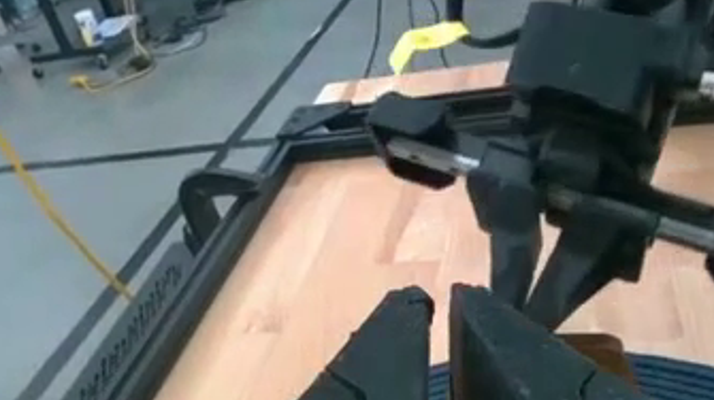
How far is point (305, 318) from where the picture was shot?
0.44 metres

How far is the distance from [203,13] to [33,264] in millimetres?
2646

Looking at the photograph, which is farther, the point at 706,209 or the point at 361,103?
the point at 361,103

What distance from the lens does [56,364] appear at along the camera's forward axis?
1.84 m

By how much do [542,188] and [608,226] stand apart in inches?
1.17

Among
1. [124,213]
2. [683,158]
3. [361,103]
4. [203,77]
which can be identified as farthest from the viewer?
[203,77]

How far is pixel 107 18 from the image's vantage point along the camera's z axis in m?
4.20

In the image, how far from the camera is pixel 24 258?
2395 millimetres

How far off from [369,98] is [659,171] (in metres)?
0.30

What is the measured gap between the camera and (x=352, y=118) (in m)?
0.65

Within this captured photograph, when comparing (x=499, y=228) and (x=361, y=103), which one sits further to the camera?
(x=361, y=103)

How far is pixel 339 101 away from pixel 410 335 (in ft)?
2.07

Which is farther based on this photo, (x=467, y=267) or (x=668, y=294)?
(x=467, y=267)

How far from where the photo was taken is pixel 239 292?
483 mm

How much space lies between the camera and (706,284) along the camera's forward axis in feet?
1.25

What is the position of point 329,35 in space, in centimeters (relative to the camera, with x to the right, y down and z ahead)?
(-14.5, -87.1, 362.0)

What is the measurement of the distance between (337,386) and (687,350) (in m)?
0.33

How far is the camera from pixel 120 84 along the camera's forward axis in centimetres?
383.0

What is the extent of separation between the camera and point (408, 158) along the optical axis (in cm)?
31.6

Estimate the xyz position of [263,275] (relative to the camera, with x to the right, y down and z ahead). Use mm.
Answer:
(-67, 54, 495)

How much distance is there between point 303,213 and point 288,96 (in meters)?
2.54

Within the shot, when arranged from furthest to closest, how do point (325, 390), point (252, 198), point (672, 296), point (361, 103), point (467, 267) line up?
point (361, 103) → point (252, 198) → point (467, 267) → point (672, 296) → point (325, 390)

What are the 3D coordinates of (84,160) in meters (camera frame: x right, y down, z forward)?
(-1.186, -0.173, 3.008)
